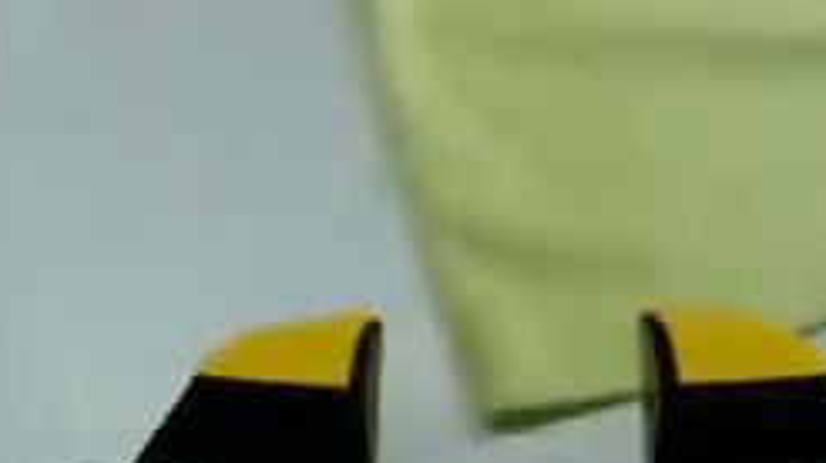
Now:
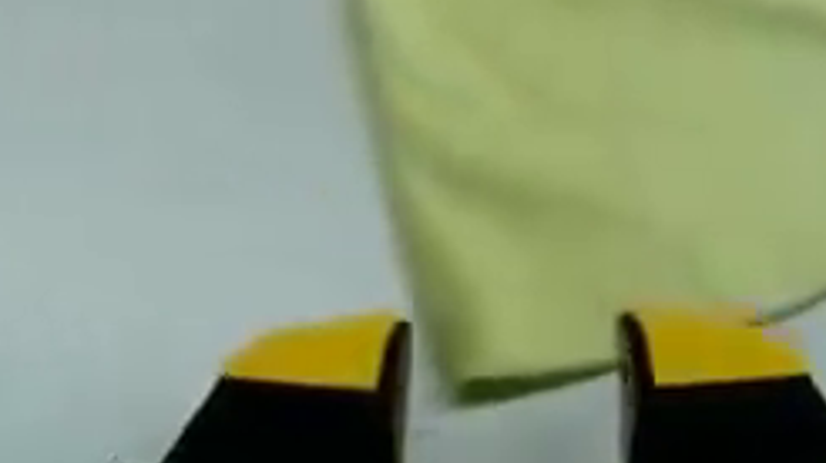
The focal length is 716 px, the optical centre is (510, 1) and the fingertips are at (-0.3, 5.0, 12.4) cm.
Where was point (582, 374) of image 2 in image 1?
[609, 401]
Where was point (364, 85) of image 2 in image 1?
[399, 183]
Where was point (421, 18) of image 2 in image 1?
[448, 108]
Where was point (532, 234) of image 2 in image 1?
[565, 287]
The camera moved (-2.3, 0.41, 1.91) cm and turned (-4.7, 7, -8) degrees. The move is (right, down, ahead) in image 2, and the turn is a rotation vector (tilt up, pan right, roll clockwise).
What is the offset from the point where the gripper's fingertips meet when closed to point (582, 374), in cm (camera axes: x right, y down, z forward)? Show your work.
Match in image 1: (609, 401)
Lens distortion: large, but it mostly cancels out here
Corrected for the turn = (609, 401) rotated by (4.7, -7, 8) degrees = (469, 329)
Parallax in x = 469 - 582 = -113 px
Pixels from centre = 469 - 510 = -41 px
Depth = (focal length * move right - pixels from centre * move ahead) / parallax = (716 * (-2.3) - (-41) * 1.91) / (-113) = (-1646.8 - (-78.31)) / (-113) = -1568.49 / (-113) = 13.9 cm
Right of the camera ≈ 1.6 cm
Down from the camera ≈ 8.0 cm
From the fingertips = (right, down, depth) - fingertips = (1.6, 8.0, 13.9) - (-0.3, 5.0, 12.4) = (1.9, 3.0, 1.5) cm
If I closed now, would that point be between the fingertips? no
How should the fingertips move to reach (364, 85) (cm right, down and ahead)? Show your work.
Match in image 1: (399, 183)
Lens distortion: small
Corrected for the turn = (399, 183) rotated by (4.7, -7, 8) degrees = (289, 103)
Parallax in x = 289 - 364 = -75 px
Pixels from centre = 289 - 510 = -221 px
Depth = (focal length * move right - pixels from centre * move ahead) / parallax = (716 * (-2.3) - (-221) * 1.91) / (-75) = (-1646.8 - (-422.11)) / (-75) = -1224.69 / (-75) = 16.3 cm
Right of the camera = (x - centre x) * depth / focal length = (364 - 510) * 16.3 / 716 = -3.3 cm
Down from the camera = (y - centre y) * depth / focal length = (85 - 1) * 16.3 / 716 = 1.9 cm
From the fingertips = (right, down, depth) - fingertips = (-3.3, 1.9, 16.3) - (-0.3, 5.0, 12.4) = (-3.0, -3.1, 3.9) cm
If I closed now, would that point be between the fingertips? no
